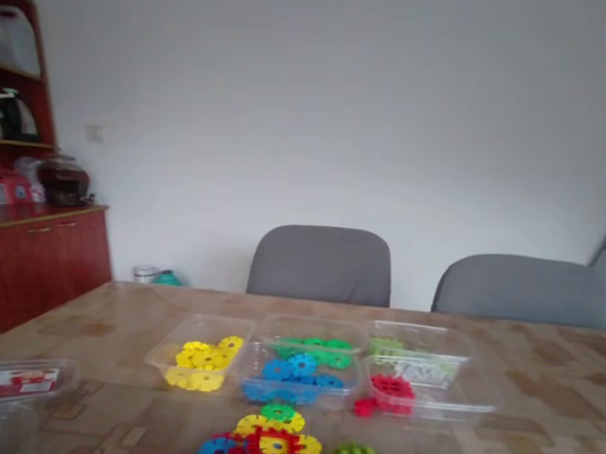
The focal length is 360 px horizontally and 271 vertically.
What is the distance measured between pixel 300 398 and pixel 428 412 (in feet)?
0.531

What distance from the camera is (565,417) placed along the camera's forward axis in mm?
422

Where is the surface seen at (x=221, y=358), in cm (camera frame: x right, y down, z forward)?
(-11.4, 24.0, 45.9)

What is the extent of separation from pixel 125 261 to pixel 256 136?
111.3 cm

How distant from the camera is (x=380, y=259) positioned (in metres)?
1.022

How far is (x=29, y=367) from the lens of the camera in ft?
1.361

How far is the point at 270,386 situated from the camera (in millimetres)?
423

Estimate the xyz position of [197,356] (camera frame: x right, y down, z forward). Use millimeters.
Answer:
(-146, 236, 457)

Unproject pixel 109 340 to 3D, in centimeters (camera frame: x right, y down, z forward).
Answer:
(-30.0, 23.0, 51.6)

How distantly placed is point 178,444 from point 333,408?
184 millimetres

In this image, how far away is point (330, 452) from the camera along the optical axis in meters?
0.313

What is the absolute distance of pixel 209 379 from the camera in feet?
1.375

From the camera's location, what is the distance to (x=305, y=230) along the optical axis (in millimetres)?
1041

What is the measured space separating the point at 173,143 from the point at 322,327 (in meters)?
1.433

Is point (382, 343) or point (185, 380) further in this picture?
point (382, 343)

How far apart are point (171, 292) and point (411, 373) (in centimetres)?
51.2

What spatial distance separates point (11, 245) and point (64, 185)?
0.551 m

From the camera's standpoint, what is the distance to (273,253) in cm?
103.6

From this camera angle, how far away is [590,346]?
65.5 centimetres
